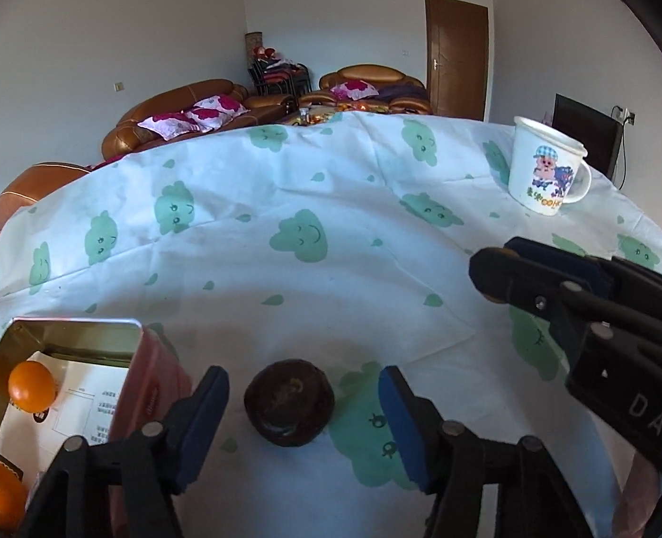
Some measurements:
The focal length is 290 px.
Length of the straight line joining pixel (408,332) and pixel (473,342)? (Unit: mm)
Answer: 40 millimeters
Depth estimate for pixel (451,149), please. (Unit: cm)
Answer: 32.1 centimeters
